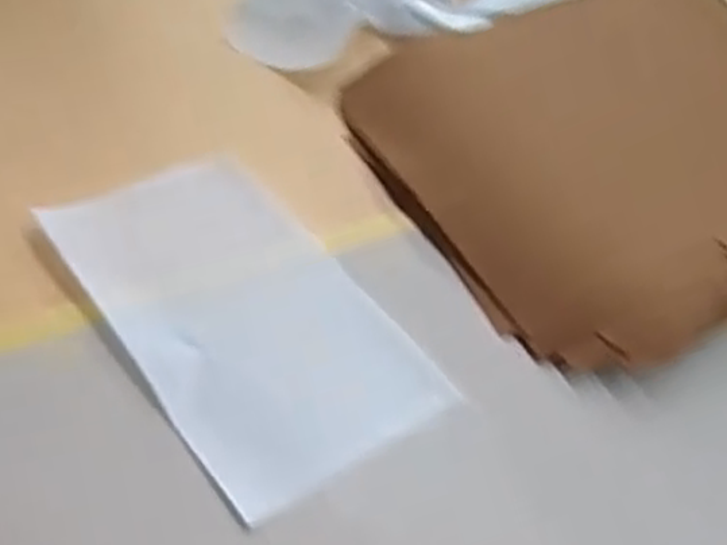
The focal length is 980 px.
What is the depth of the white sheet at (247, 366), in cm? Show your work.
Edge pixels: (152, 176), (354, 469)
Physical span ≈ 15.8 cm
Span in the image = √((354 − 152)² + (469 − 176)²) = 356 px
Depth = focal length × physical span ÷ span in the image = 980 × 15.8 ÷ 356 = 43.5 cm
